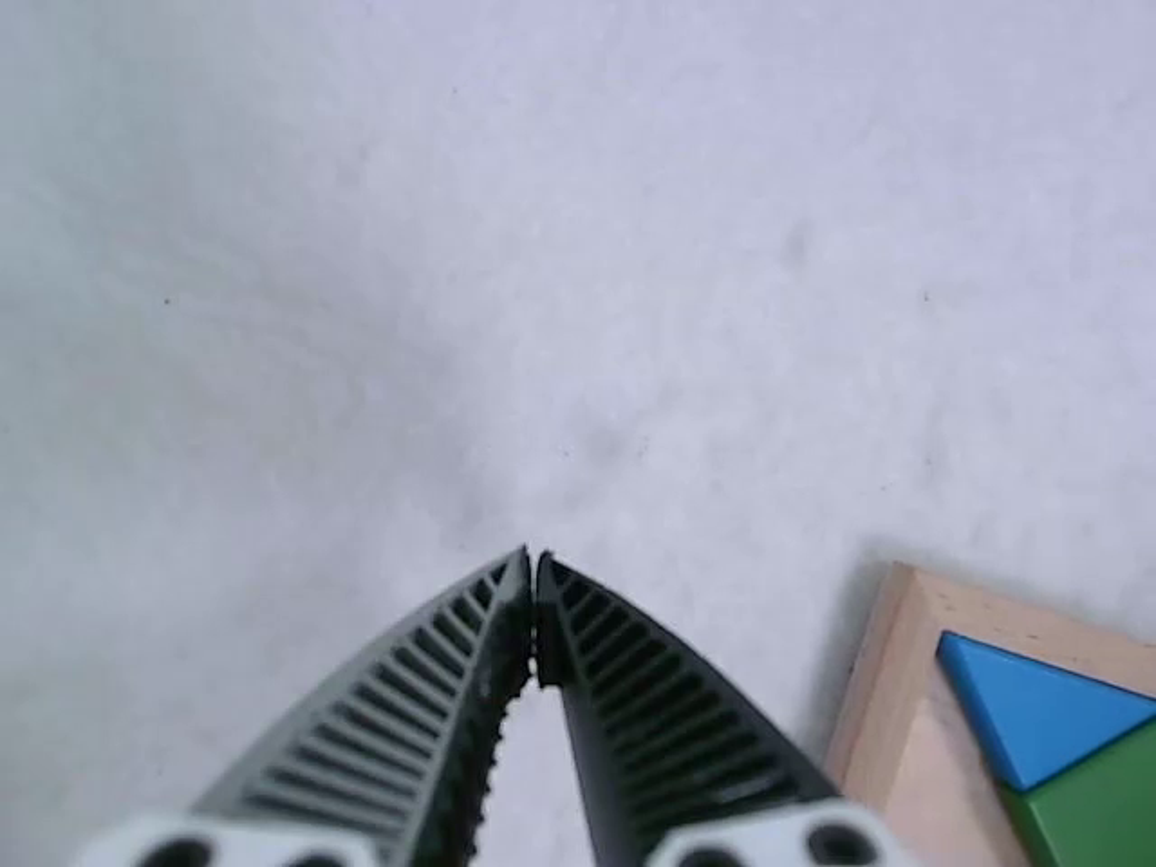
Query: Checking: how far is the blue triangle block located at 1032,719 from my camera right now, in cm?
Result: In this image, the depth of the blue triangle block located at 1032,719 is roughly 15.2cm.
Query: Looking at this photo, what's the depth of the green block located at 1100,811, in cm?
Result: The photo places the green block located at 1100,811 at a depth of 15.3cm.
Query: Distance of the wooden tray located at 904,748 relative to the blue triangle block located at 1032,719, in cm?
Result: Measured in 3D, the distance from the blue triangle block located at 1032,719 to the wooden tray located at 904,748 is 2.4cm.
